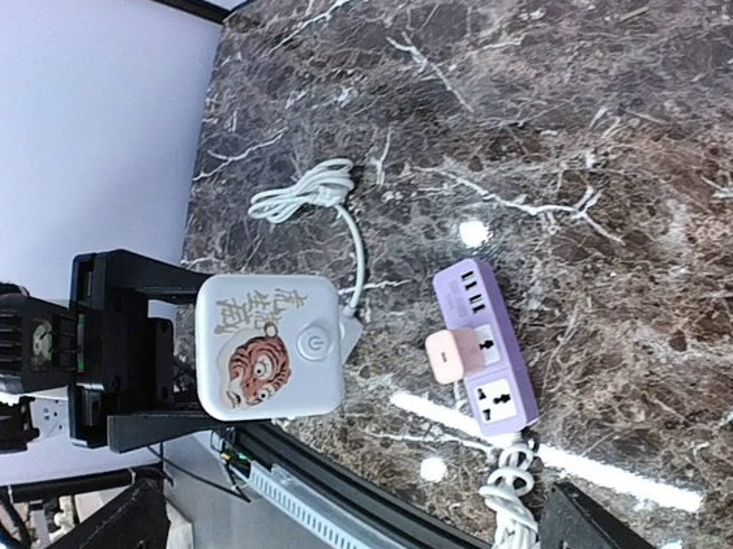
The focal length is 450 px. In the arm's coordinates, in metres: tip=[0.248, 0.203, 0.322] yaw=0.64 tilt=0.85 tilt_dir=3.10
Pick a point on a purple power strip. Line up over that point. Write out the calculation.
Purple power strip: pixel (501, 395)
Spot straight below the gripper: (609, 360)
Error right in the picture ~ -0.088 m
Error up in the picture ~ -0.030 m
Picture right, in the arm's axes = (cos(yaw), sin(yaw)) = (cos(0.64), sin(0.64)) = (0.802, 0.597)
Picture up, in the arm's axes = (-sin(yaw), cos(yaw)) = (-0.597, 0.802)
Move = error right * picture right + error up * picture up = -0.088 * (0.802, 0.597) + (-0.030) * (-0.597, 0.802) = (-0.053, -0.077) m
New position = tip + move = (0.248, 0.203) + (-0.053, -0.077) = (0.195, 0.126) m
Length of the move = sqrt((-0.053)**2 + (-0.077)**2) = 0.093 m
Lined up before moving (within 0.02 m)? 0.093 >= 0.02, so no
